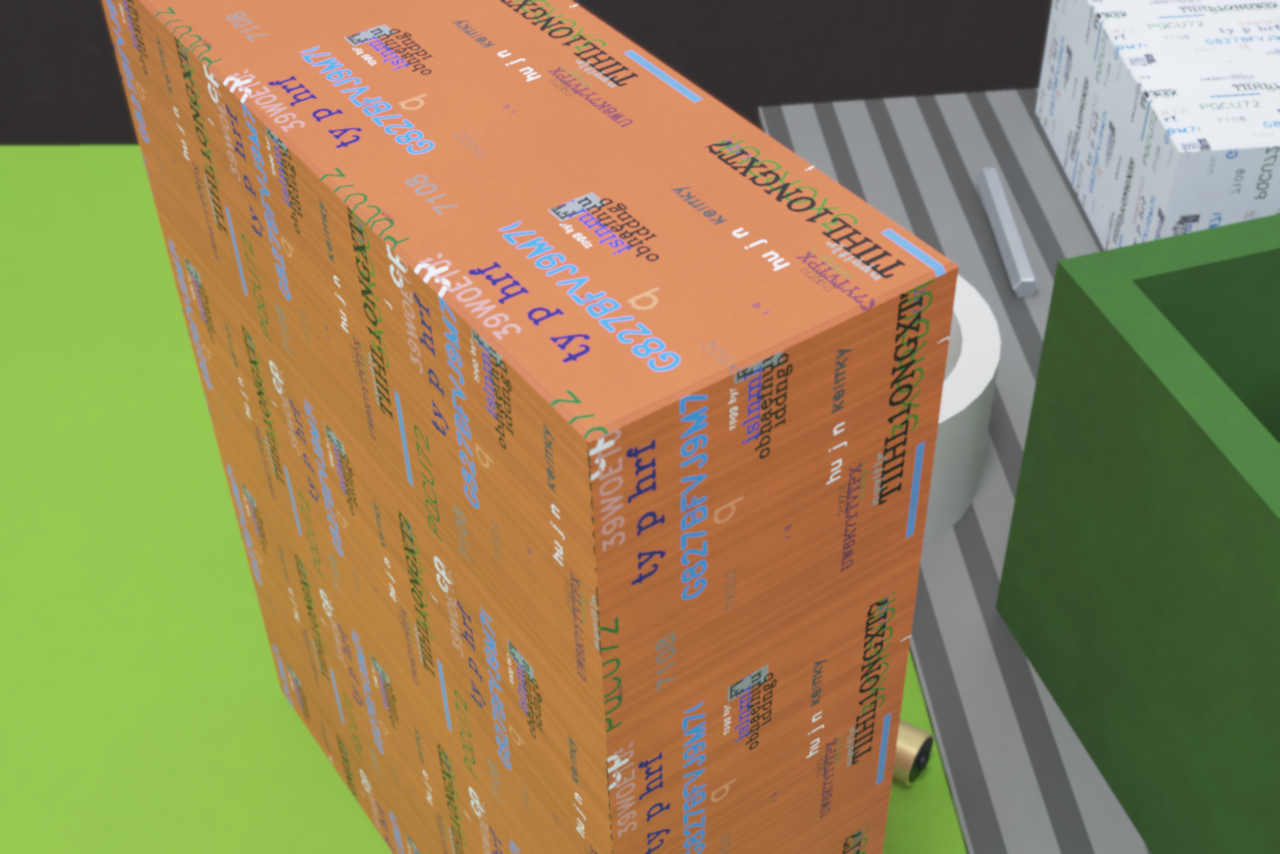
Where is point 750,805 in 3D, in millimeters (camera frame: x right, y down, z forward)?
(19, 64, 278)

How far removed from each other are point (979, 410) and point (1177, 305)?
86 millimetres

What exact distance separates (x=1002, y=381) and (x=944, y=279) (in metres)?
0.319

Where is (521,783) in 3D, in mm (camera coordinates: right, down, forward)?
(-21, 62, 287)

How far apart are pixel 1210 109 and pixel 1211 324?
16.1 centimetres

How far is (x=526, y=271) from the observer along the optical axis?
0.227 metres

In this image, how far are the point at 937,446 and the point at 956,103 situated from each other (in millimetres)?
256

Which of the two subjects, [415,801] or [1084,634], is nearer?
[415,801]

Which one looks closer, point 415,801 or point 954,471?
point 415,801

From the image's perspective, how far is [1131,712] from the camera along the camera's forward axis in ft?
1.301

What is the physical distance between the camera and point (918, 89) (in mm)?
966

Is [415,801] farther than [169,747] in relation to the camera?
No

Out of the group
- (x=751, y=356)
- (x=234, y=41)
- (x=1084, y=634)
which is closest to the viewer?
(x=751, y=356)

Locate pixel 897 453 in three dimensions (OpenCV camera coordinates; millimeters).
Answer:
(38, 4, 244)

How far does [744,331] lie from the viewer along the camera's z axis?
216mm

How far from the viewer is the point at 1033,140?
0.645 meters

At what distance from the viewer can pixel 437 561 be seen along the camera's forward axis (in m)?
0.276

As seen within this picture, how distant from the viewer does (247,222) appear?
290mm

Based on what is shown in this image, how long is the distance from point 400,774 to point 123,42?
166mm

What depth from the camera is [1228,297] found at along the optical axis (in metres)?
0.391

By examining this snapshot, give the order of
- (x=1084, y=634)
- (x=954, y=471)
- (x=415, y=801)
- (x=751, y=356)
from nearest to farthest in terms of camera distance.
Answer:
(x=751, y=356), (x=415, y=801), (x=1084, y=634), (x=954, y=471)

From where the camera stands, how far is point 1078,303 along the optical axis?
1.241ft

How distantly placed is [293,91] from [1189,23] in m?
0.403
